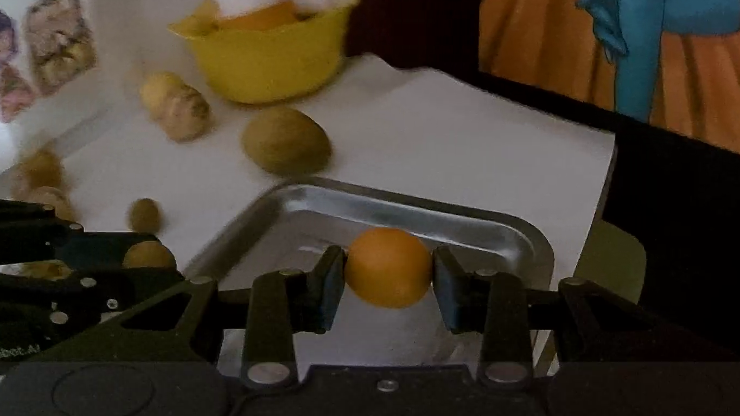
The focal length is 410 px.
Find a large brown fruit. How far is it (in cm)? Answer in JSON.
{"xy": [282, 140], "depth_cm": 30.4}
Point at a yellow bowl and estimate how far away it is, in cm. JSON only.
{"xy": [291, 59], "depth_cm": 38.4}
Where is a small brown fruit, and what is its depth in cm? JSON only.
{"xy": [144, 214], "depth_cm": 26.5}
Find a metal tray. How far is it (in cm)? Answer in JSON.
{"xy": [297, 219], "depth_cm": 28.1}
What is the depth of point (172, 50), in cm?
44.9
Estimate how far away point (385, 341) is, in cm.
19.8
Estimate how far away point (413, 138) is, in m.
0.366
